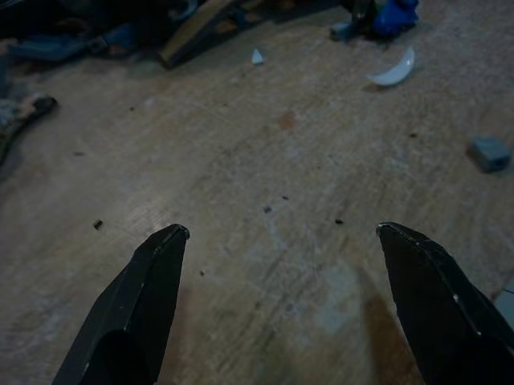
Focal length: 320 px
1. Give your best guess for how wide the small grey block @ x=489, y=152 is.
20 millimetres
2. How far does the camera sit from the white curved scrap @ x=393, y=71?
199 millimetres
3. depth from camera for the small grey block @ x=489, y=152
147 millimetres
